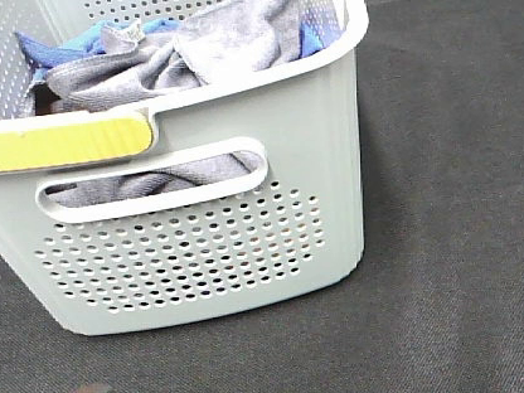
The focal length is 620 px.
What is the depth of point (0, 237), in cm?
35.6
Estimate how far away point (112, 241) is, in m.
0.36
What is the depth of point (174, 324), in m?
0.44
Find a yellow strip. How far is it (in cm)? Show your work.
Location: (77, 137)
Opposite edges: (45, 116), (51, 166)
Size in pixels = √((51 - 45)² + (166 - 116)²) = 50 px
Physical size ≈ 2.4 cm
Depth = focal length · physical size / size in pixels = 620 · 2.4 / 50 = 29.8 cm
